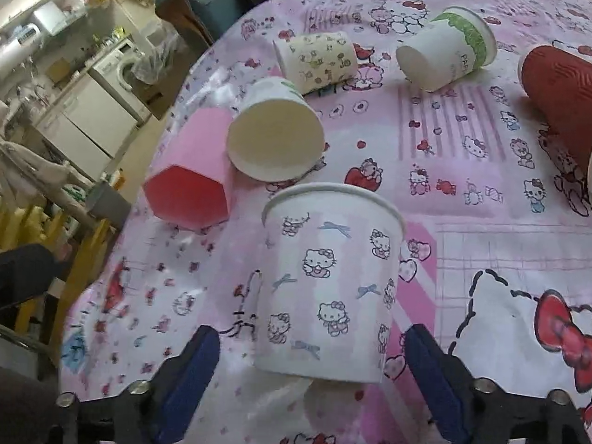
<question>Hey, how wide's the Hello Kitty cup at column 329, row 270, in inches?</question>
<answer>About 2.1 inches.</answer>
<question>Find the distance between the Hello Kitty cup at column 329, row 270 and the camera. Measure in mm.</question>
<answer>Somewhere near 99 millimeters.</answer>
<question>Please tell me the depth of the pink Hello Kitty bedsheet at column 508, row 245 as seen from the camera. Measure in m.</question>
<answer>0.136 meters or so.</answer>
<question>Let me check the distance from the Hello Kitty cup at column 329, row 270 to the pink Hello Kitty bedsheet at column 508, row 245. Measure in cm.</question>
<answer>Close to 11.4 centimeters.</answer>
